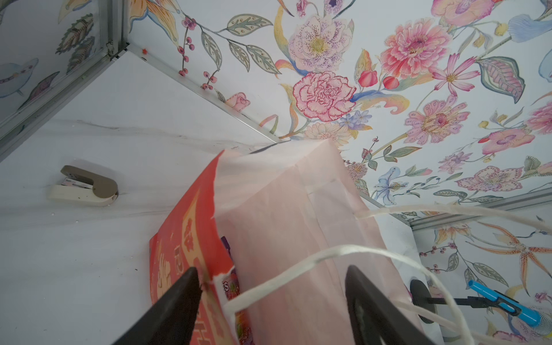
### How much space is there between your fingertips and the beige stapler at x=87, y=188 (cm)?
28.8

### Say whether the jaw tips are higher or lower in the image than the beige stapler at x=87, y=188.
lower

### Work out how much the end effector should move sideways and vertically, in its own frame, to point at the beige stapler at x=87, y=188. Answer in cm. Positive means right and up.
[-24.1, -4.7]

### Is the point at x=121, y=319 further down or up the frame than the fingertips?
down

